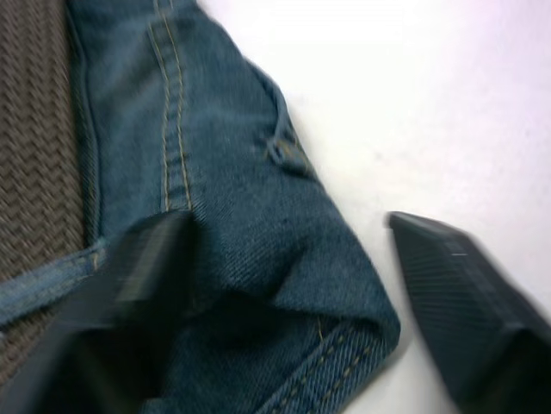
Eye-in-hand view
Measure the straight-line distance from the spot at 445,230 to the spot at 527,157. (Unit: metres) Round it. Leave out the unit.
0.05
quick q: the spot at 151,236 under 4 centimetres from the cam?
no
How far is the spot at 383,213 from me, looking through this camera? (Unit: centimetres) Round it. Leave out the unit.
11
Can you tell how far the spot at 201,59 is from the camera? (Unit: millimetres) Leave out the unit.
129
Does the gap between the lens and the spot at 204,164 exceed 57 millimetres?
yes
